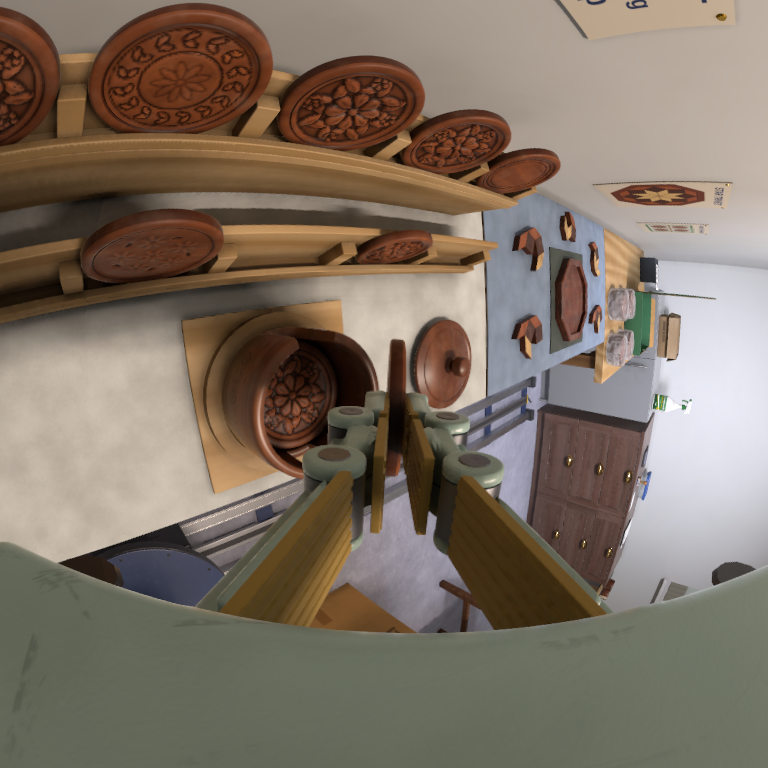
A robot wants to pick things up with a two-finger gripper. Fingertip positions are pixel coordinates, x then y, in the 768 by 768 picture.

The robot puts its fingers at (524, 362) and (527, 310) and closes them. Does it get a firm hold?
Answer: Yes

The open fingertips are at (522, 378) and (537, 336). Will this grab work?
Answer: No

